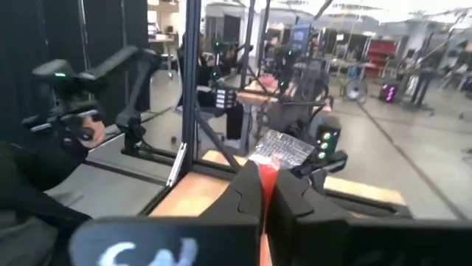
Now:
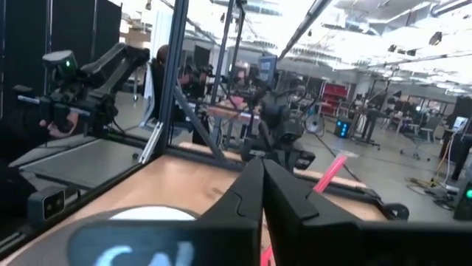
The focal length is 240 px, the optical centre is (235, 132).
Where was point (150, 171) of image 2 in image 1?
[177, 196]
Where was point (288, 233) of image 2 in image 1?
on the gripper
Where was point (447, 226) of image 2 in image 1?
on the gripper
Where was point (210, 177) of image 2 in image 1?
hidden
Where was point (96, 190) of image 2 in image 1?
hidden
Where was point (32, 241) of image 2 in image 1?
out of view
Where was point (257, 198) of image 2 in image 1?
on the gripper
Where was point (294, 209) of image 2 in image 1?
on the gripper
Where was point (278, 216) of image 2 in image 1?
on the gripper
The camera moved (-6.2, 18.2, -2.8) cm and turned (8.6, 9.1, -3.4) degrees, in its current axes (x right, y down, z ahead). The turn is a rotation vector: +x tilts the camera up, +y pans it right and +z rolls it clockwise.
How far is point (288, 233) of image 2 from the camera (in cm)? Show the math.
In image 1: it moves with the camera, so can't triangulate
Estimated depth ~ 6.6 cm
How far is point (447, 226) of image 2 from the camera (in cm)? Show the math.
In image 1: it moves with the camera, so can't triangulate
Estimated depth ~ 3.4 cm
